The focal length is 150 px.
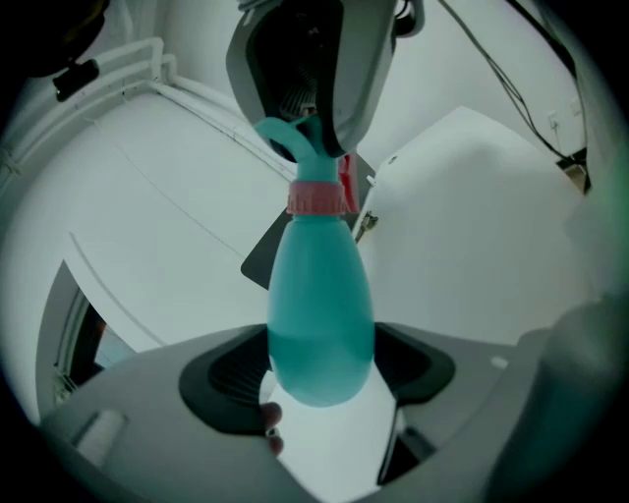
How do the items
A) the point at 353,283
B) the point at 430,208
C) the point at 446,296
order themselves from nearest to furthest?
1. the point at 353,283
2. the point at 446,296
3. the point at 430,208

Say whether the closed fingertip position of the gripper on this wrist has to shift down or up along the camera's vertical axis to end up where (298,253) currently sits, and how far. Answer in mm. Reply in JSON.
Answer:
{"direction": "up", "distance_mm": 52}

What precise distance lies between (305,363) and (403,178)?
62.2cm

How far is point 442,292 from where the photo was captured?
0.179 m

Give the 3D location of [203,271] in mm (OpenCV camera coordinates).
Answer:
(-422, 78, 474)

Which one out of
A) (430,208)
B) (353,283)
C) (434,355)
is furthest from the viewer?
(430,208)

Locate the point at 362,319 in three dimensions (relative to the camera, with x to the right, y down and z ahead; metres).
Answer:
(0.022, 0.034, 0.067)

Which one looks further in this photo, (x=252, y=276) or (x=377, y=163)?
(x=377, y=163)

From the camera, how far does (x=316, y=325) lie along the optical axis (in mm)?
61

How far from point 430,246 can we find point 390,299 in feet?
0.422

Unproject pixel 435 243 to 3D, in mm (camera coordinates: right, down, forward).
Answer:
(225, -15, 236)

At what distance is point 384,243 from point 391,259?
0.229 ft

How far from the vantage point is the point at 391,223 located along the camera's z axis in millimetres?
392

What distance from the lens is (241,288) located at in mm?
529

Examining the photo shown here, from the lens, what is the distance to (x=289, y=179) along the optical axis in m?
0.774

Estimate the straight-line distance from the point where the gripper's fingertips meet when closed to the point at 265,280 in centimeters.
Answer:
28.4

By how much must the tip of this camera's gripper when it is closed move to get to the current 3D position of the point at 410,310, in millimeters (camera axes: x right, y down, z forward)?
(145, 45, 99)

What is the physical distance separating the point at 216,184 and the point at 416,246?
800 millimetres

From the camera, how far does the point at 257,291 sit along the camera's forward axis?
21.98 inches

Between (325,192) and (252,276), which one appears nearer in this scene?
(325,192)

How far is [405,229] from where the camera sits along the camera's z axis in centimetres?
33.1

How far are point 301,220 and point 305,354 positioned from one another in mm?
62

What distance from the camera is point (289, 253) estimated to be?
0.065 m

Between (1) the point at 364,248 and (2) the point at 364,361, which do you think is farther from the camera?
(1) the point at 364,248

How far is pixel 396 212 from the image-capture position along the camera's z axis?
39.9cm

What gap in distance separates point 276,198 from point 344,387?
2.543 ft

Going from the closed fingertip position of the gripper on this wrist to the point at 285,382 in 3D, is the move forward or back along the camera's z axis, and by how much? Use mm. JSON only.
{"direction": "back", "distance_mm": 40}
